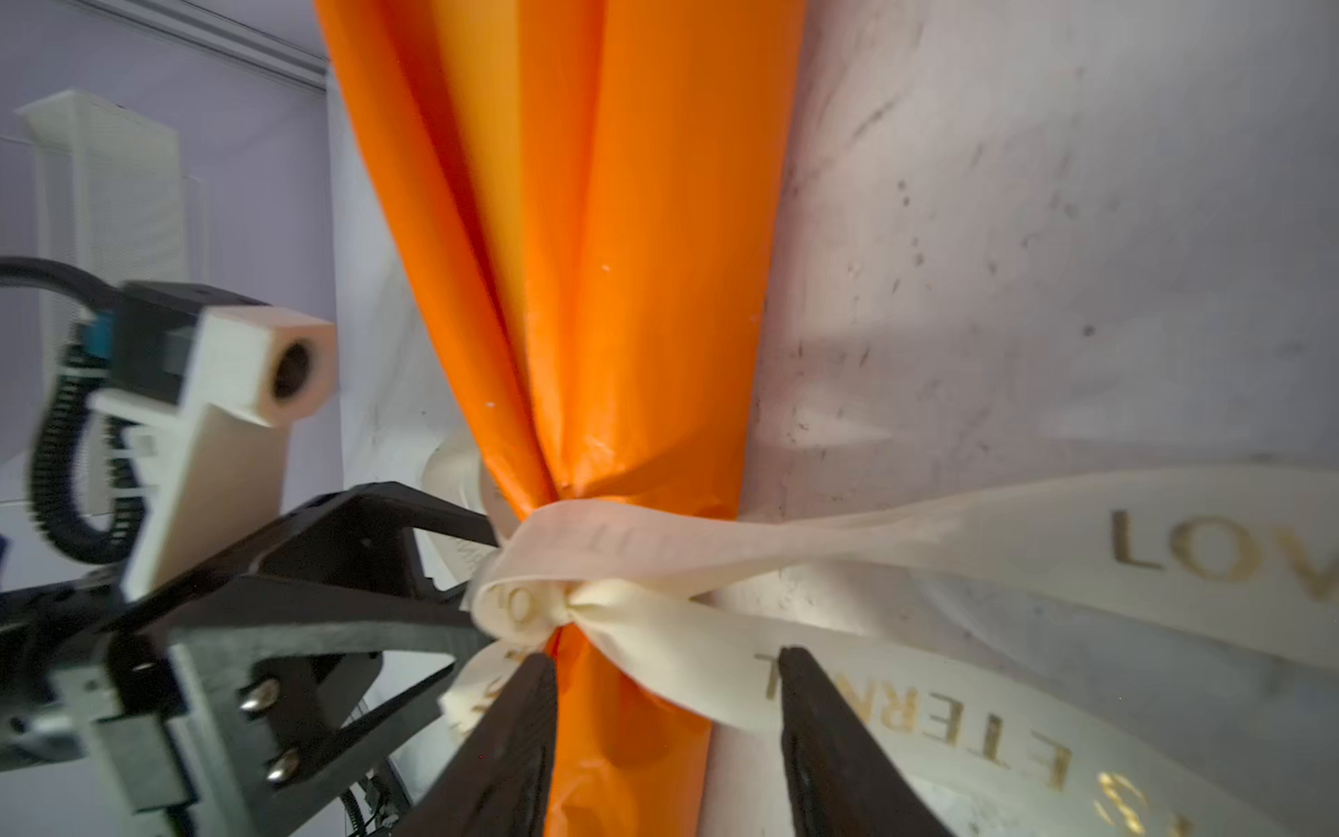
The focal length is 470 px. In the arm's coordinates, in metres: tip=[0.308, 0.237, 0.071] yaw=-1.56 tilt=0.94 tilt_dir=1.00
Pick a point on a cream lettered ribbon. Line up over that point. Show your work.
Cream lettered ribbon: pixel (1201, 550)
Where the gripper would land: (800, 599)
Error right in the image ≈ 0.072 m
Error up in the image ≈ 0.028 m
Image right, in the arm's axes = (cos(yaw), sin(yaw)) = (cos(-1.56), sin(-1.56)) = (0.011, -1.000)
Image up, in the arm's axes = (-sin(yaw), cos(yaw)) = (1.000, 0.011)
Move = error right × image right + error up × image up = 0.072 × (0.011, -1.000) + 0.028 × (1.000, 0.011) = (0.029, -0.072) m
Goal = tip + move = (0.308, 0.237) + (0.029, -0.072) = (0.337, 0.165) m
Length of the move = √(0.029² + (-0.072)²) = 0.078 m
Lined up to begin with (within 0.02 m)? 0.078 ≥ 0.02, so no
